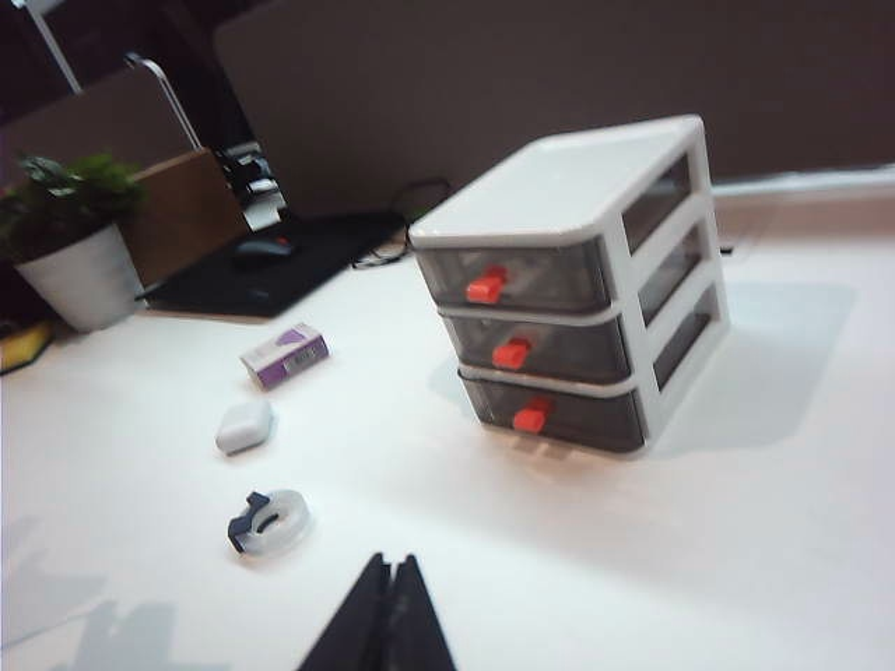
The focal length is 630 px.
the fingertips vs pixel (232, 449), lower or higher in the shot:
lower
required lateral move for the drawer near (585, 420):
right
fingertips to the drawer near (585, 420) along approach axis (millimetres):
245
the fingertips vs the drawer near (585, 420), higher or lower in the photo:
lower
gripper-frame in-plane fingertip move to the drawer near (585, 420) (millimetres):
83 right, 168 down
